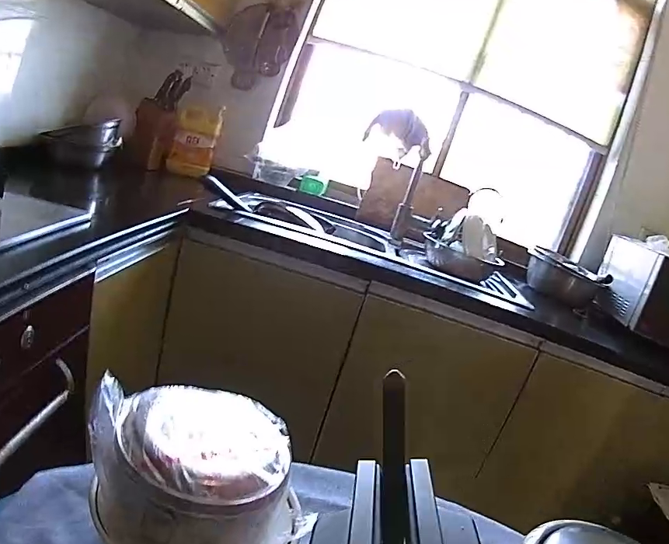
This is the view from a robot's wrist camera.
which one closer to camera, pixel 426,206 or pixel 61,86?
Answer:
pixel 61,86
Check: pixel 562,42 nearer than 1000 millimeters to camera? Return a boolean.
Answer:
false
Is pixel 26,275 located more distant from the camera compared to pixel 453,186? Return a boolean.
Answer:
false
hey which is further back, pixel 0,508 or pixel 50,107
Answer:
pixel 50,107
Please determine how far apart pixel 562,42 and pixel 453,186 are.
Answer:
691 millimeters
